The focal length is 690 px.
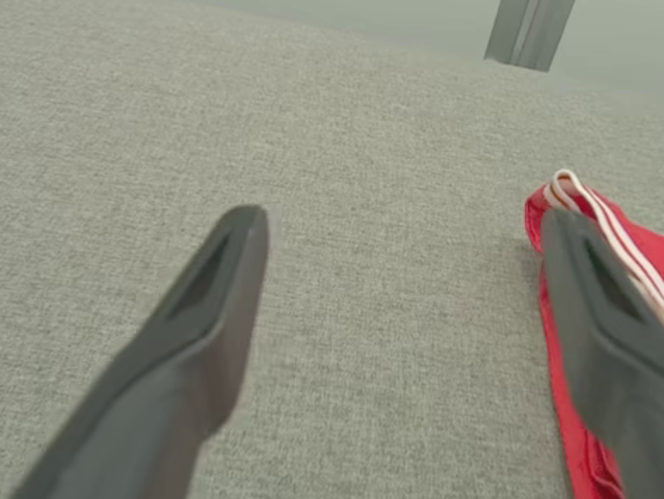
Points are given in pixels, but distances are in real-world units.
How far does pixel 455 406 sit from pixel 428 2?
2.017 feet

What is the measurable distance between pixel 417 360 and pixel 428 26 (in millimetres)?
604

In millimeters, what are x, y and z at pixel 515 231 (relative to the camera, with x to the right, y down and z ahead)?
(81, -8, 295)

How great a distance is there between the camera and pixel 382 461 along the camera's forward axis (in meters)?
0.208

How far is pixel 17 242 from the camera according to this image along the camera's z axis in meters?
0.251

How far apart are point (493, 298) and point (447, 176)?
3.09 inches

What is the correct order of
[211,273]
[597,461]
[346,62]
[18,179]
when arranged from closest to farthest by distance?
[211,273], [597,461], [18,179], [346,62]

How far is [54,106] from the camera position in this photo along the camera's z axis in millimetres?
320

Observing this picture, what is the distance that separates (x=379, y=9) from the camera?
0.750 meters

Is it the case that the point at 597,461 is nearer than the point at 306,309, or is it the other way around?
the point at 597,461

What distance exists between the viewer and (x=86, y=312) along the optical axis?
9.16 inches

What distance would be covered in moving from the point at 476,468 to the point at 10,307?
6.16 inches

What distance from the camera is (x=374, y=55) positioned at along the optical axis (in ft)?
1.407

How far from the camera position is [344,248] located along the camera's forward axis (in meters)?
0.271

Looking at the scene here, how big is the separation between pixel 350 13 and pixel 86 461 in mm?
745

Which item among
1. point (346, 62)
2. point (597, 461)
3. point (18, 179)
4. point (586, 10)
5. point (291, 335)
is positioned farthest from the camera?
point (586, 10)

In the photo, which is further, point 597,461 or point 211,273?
point 597,461

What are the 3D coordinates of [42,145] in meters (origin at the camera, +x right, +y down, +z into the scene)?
(-0.121, -0.044, 0.295)

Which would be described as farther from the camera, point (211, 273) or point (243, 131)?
point (243, 131)

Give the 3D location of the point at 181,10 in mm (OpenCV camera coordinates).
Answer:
(-97, -155, 442)

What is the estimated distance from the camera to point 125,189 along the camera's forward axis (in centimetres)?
28.0

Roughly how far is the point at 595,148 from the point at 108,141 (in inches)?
9.84

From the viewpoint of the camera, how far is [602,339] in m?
0.077
